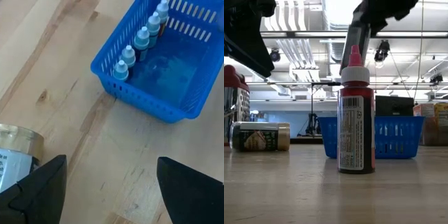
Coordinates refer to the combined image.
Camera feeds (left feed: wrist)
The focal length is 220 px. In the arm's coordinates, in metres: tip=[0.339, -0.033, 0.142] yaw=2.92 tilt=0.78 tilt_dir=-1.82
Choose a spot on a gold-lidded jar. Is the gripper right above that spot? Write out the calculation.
Gold-lidded jar: at (2, 164)
Going straight down, the gripper lands at: (99, 198)
Offset right in the image ≈ -0.086 m
Offset up in the image ≈ 0.022 m
Image right, in the arm's axes = (cos(yaw), sin(yaw)) = (cos(2.92), sin(2.92)) = (-0.976, 0.220)
Image up, in the arm's axes = (-sin(yaw), cos(yaw)) = (-0.220, -0.976)
Move = offset right × image right + offset up × image up = -0.086 × (-0.976, 0.220) + 0.022 × (-0.220, -0.976) = (0.079, -0.040) m
Target = tip + move = (0.339, -0.033) + (0.079, -0.040) = (0.418, -0.073) m
Distance to move = √(0.079² + (-0.040)²) = 0.089 m
Lined up (within 0.02 m)? 0.089 ≥ 0.02, so no
